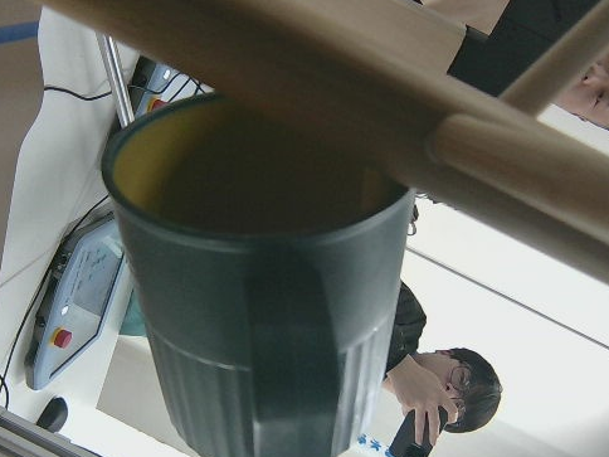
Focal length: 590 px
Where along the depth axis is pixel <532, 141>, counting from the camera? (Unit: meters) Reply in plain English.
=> Pixel <532, 141> has a depth from the camera of 0.108 meters.
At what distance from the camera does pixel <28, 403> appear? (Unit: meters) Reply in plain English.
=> From the lens, pixel <28, 403> is about 1.019 meters away.
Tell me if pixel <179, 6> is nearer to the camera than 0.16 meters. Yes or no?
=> Yes.
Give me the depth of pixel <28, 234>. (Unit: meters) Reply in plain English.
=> In this image, the depth of pixel <28, 234> is roughly 0.736 meters.
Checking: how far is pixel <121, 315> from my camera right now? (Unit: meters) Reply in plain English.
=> Measured from the camera, pixel <121, 315> is 1.342 meters away.
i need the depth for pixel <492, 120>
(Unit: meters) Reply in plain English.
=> The camera depth at pixel <492, 120> is 0.121 meters.
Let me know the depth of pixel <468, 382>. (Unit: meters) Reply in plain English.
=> Relative to the camera, pixel <468, 382> sits at a depth of 1.333 meters.
